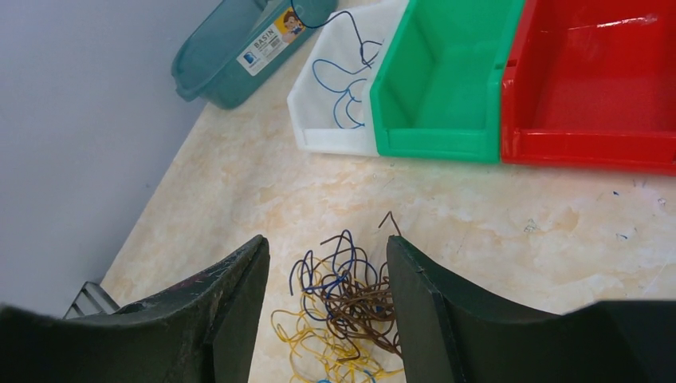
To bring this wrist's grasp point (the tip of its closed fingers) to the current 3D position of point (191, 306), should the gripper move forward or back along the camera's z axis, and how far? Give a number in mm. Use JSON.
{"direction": "back", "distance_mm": 75}

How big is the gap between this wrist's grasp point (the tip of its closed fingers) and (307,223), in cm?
26.6

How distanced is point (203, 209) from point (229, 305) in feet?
1.624

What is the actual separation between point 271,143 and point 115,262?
386mm

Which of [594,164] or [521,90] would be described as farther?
[521,90]

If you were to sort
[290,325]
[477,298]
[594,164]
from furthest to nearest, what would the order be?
[290,325] → [594,164] → [477,298]

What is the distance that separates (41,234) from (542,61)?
0.778m

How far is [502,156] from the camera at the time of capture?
282 mm

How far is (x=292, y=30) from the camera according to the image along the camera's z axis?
0.583 m

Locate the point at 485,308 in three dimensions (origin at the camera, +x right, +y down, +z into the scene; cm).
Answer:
(3.1, 2.4, 7.2)

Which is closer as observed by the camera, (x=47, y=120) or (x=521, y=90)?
(x=521, y=90)

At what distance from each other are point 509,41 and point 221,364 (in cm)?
29.9

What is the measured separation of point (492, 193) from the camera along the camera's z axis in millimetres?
306

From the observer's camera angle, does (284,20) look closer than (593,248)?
No

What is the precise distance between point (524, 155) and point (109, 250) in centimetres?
73.4

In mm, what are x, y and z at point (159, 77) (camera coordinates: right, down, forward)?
(-365, -237, 700)

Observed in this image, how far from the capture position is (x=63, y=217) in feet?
2.008

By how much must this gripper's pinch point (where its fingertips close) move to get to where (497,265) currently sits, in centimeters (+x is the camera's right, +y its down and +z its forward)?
(13.3, 3.7, 12.8)

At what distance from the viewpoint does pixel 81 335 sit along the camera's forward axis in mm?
42

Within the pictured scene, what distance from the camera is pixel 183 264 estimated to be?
0.512m

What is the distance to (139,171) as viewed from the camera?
693 millimetres

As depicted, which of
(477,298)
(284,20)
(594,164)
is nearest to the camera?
(477,298)

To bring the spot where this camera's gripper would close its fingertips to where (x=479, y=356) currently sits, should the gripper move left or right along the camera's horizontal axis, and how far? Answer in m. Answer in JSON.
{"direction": "right", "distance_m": 0.027}

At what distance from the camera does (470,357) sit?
60mm

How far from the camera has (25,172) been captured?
0.566m

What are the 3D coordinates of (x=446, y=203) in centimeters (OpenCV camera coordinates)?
(10.3, 0.9, 32.6)

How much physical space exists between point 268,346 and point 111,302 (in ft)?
1.259
